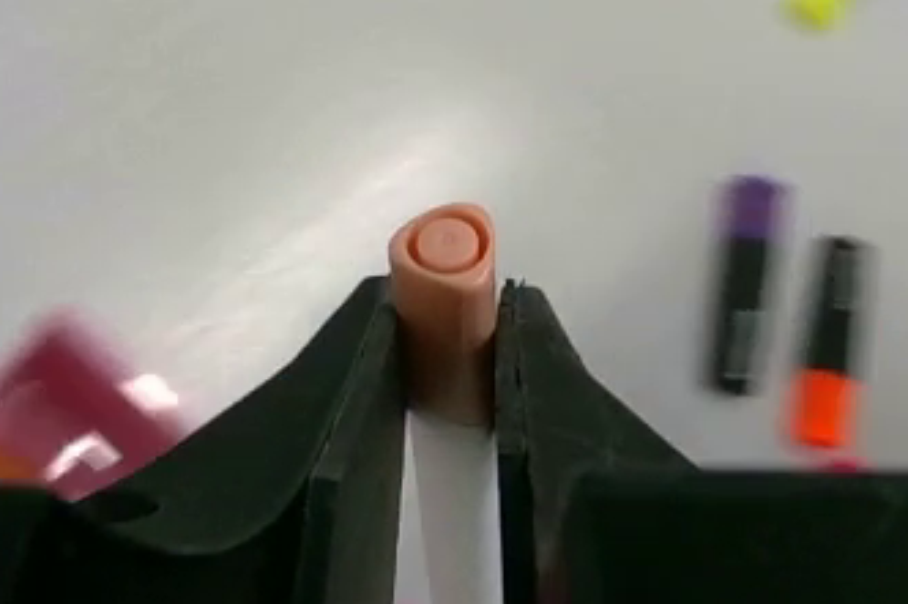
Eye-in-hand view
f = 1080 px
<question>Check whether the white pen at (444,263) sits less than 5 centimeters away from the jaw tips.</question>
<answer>yes</answer>
